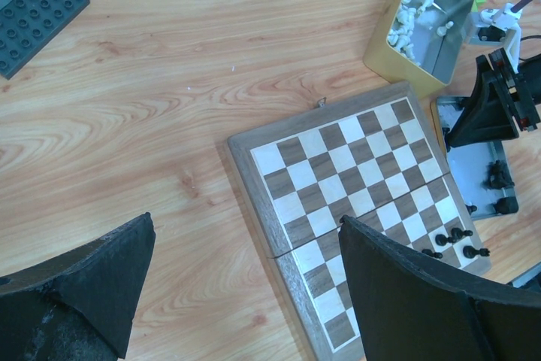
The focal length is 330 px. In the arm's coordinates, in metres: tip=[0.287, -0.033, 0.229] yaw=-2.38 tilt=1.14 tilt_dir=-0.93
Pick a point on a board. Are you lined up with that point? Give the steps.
Board: at (343, 159)
Where the gripper would land if it went straight down: (195, 243)
Error right in the image ≈ 0.176 m
Error up in the image ≈ 0.104 m
Image right, in the arm's axes = (cos(yaw), sin(yaw)) = (cos(-2.38), sin(-2.38)) = (-0.724, -0.690)
Image up, in the arm's axes = (-sin(yaw), cos(yaw)) = (0.690, -0.724)
Move = error right * image right + error up * image up = 0.176 * (-0.724, -0.690) + 0.104 * (0.690, -0.724) = (-0.056, -0.197) m
Goal = tip + move = (0.287, -0.033) + (-0.056, -0.197) = (0.231, -0.230) m
Length of the move = sqrt((-0.056)^2 + (-0.197)^2) = 0.205 m
Lined up (within 0.02 m)? 0.205 >= 0.02, so no
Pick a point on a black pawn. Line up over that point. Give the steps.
Black pawn: at (469, 252)
Where the gripper would land if it went straight down: (195, 243)
Error right in the image ≈ 0.359 m
Error up in the image ≈ -0.006 m
Image right, in the arm's axes = (cos(yaw), sin(yaw)) = (cos(-2.38), sin(-2.38)) = (-0.724, -0.690)
Image up, in the arm's axes = (-sin(yaw), cos(yaw)) = (0.690, -0.724)
Move = error right * image right + error up * image up = 0.359 * (-0.724, -0.690) + (-0.006) * (0.690, -0.724) = (-0.264, -0.243) m
Goal = tip + move = (0.287, -0.033) + (-0.264, -0.243) = (0.023, -0.276) m
Length of the move = sqrt((-0.264)^2 + (-0.243)^2) = 0.359 m
Lined up already (within 0.02 m)? 0.359 >= 0.02, so no
